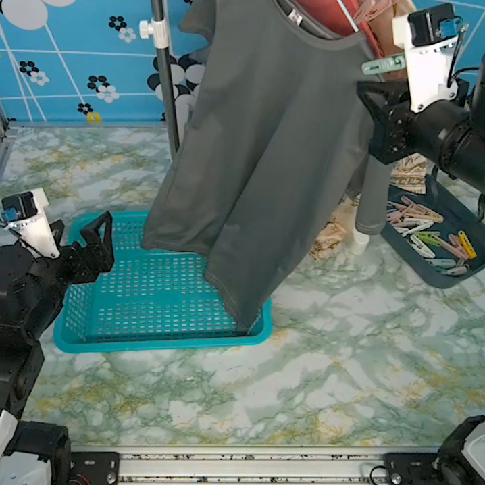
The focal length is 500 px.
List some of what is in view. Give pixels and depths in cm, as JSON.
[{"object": "pile of coloured clothespins", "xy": [451, 254], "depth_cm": 99.9}]
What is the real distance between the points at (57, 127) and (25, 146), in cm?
9.2
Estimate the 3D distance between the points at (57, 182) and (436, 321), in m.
0.828
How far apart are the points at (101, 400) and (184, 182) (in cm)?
39.4
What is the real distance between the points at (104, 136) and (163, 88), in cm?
35.3
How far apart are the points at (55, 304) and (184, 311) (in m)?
0.359
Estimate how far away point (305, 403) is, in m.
0.824
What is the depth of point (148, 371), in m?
0.860
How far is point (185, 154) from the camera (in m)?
0.895
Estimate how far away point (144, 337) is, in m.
0.899
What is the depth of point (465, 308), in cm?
92.8
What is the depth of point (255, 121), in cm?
76.5
